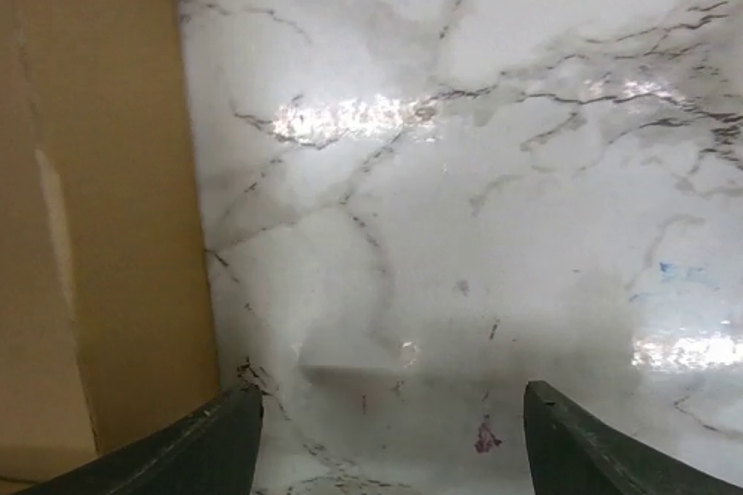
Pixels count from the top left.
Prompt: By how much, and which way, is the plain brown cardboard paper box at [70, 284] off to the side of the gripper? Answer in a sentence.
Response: The arm's lateral step to align the jaws with the plain brown cardboard paper box at [70, 284] is 62 millimetres left.

